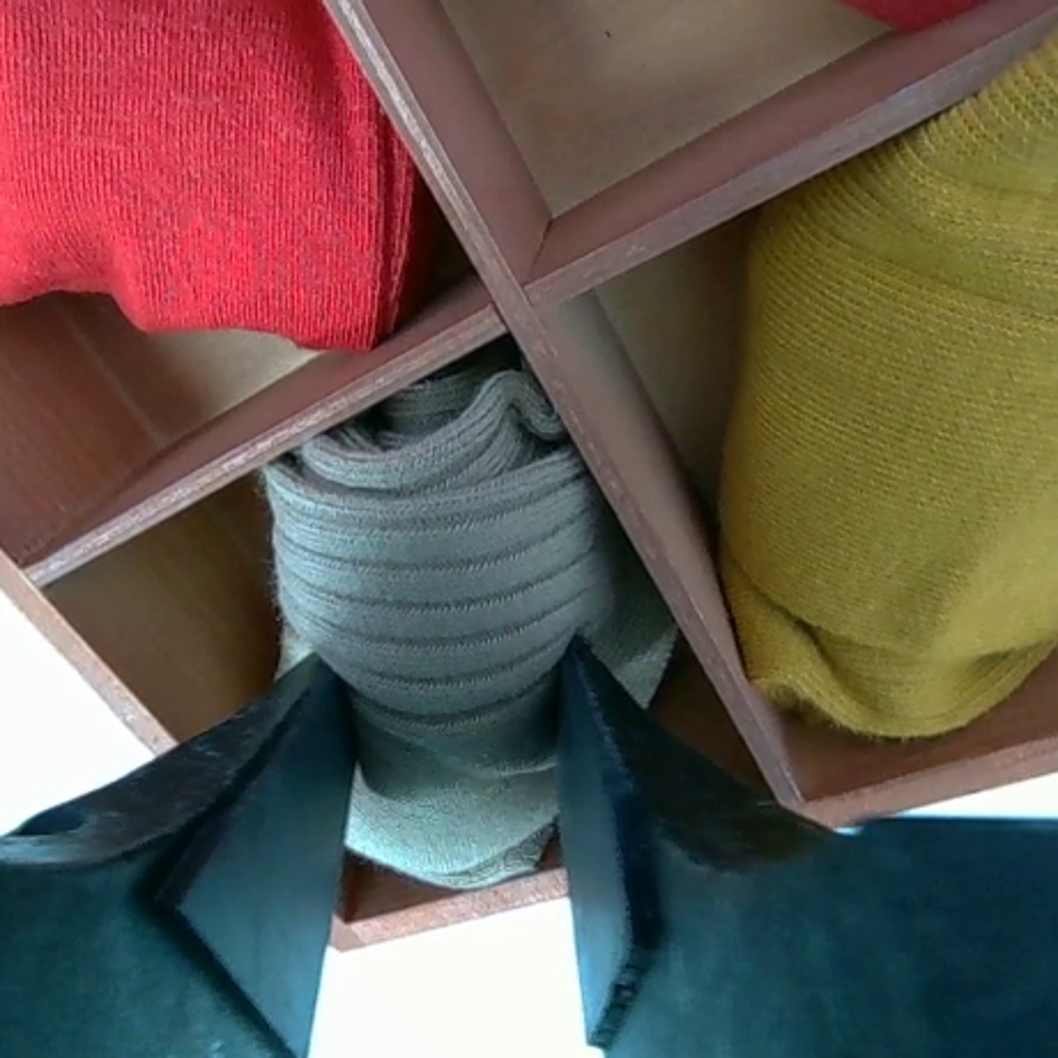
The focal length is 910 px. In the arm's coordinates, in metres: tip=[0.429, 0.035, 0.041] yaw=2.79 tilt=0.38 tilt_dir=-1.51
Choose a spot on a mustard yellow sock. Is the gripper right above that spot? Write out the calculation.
Mustard yellow sock: at (971, 389)
Where the gripper would land: (455, 659)
Gap right in the picture ≈ 0.063 m
Gap up in the picture ≈ 0.056 m
Picture right, in the arm's axes = (cos(yaw), sin(yaw)) = (cos(2.79), sin(2.79)) = (-0.939, 0.344)
Picture up, in the arm's axes = (-sin(yaw), cos(yaw)) = (-0.344, -0.939)
Move = gap right · picture right + gap up · picture up = 0.063 · (-0.939, 0.344) + 0.056 · (-0.344, -0.939) = (-0.078, -0.031) m
Goal = tip + move = (0.429, 0.035) + (-0.078, -0.031) = (0.351, 0.004) m
Length of the move = √((-0.078)² + (-0.031)²) = 0.084 m
Lined up (within 0.02 m)? 0.084 ≥ 0.02, so no
